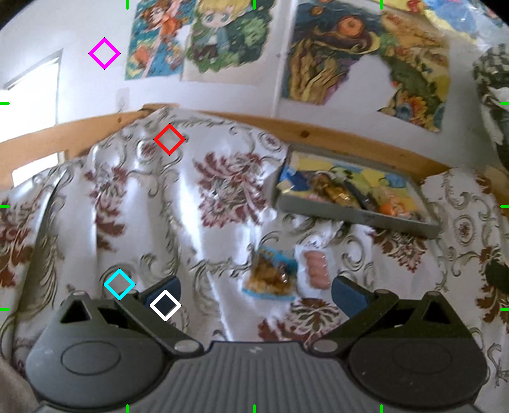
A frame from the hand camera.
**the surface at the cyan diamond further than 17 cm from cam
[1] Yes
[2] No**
[1] Yes

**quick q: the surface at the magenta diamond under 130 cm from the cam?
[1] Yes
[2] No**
[1] Yes

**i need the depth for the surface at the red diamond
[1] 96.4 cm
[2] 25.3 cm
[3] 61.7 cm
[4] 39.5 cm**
[4] 39.5 cm

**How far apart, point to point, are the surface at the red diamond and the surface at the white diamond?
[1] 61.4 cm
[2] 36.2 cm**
[2] 36.2 cm

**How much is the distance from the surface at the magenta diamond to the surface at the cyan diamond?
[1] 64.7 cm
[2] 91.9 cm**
[2] 91.9 cm

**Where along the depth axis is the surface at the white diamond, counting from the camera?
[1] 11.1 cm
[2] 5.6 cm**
[1] 11.1 cm

